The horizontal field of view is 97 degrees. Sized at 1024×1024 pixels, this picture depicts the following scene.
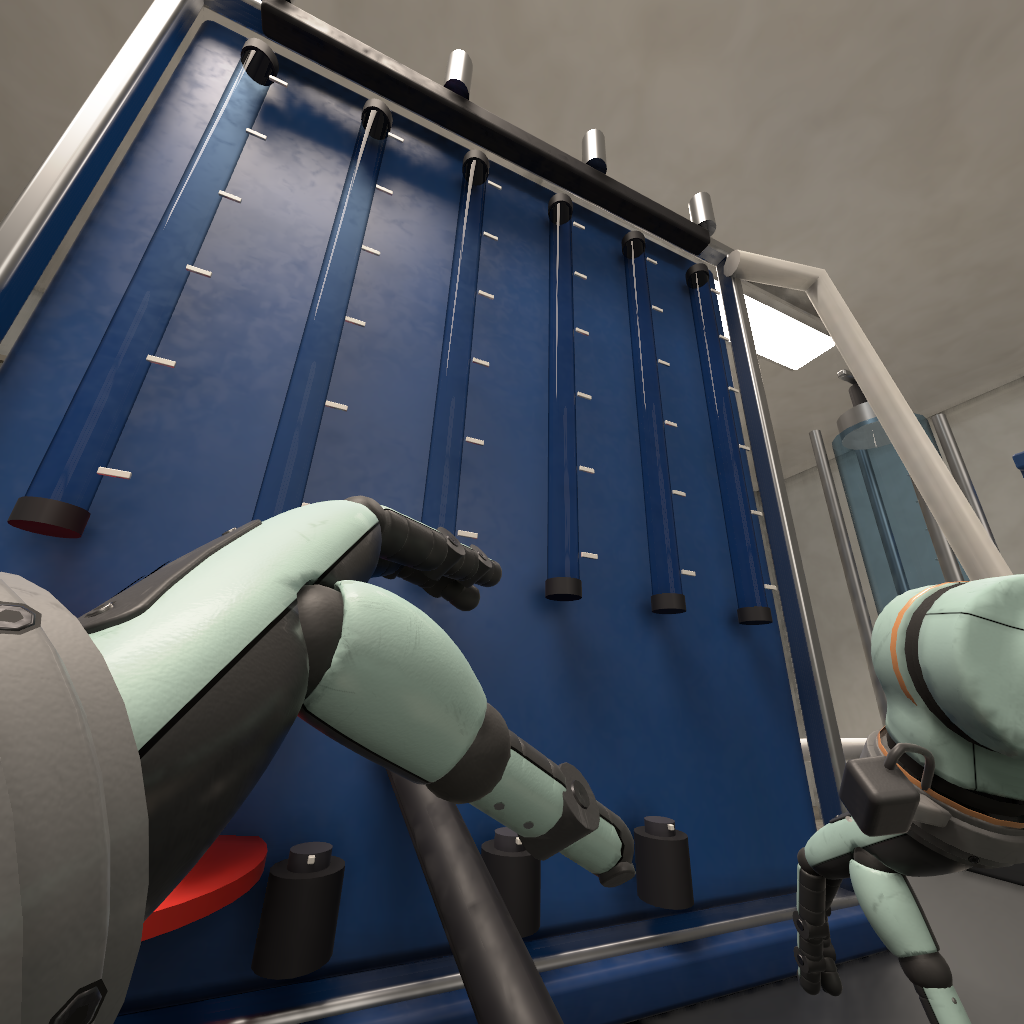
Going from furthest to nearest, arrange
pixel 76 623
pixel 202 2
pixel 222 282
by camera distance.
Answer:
pixel 202 2, pixel 222 282, pixel 76 623

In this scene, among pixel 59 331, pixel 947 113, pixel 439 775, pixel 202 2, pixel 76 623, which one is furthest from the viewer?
pixel 947 113

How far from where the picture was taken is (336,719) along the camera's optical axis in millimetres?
71

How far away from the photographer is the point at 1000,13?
2.078 metres

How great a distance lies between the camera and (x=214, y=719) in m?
0.052

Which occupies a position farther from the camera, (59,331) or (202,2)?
(202,2)

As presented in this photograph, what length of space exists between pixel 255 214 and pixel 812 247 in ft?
12.402

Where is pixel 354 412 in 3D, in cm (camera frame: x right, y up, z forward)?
(-24.2, 15.3, 68.9)

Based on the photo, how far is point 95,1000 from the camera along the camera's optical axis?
3.3cm

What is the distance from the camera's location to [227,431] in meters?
0.605

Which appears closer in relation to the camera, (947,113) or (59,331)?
(59,331)

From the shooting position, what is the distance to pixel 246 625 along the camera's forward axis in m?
0.061

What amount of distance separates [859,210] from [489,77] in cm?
247.0

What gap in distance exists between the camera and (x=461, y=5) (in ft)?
6.941

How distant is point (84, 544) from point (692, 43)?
320.9 centimetres

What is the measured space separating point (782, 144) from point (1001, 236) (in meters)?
1.837

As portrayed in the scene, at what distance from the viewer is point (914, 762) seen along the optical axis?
8.42 inches

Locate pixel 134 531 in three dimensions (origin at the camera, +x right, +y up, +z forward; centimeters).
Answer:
(-44.3, -2.3, 52.5)

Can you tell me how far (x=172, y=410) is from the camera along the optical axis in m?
0.586

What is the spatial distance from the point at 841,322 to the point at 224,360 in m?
1.428

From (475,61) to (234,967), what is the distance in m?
3.331

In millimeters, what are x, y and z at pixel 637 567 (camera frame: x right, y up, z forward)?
(228, -101, 812)
